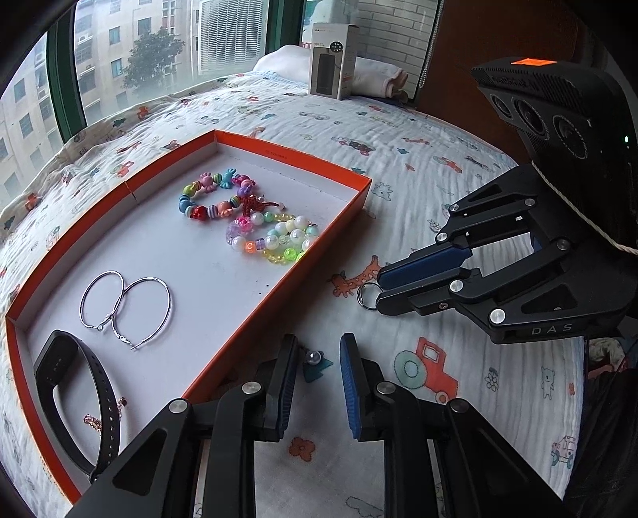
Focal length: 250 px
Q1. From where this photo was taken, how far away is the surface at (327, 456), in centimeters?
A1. 9.8 cm

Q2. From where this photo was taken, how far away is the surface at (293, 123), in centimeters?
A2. 31.0 cm

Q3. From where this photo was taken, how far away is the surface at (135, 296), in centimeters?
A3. 13.4 cm

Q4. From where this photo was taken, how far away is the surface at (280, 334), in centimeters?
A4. 13.5 cm

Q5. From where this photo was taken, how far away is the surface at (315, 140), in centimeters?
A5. 27.8 cm

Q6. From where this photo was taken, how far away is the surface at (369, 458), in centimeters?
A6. 9.8 cm

